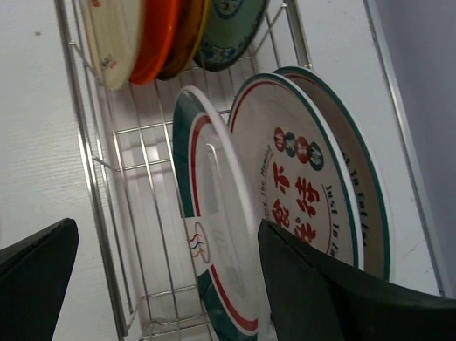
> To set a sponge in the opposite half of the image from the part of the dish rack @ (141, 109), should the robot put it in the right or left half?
Right.
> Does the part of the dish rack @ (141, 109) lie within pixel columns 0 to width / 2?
Yes.
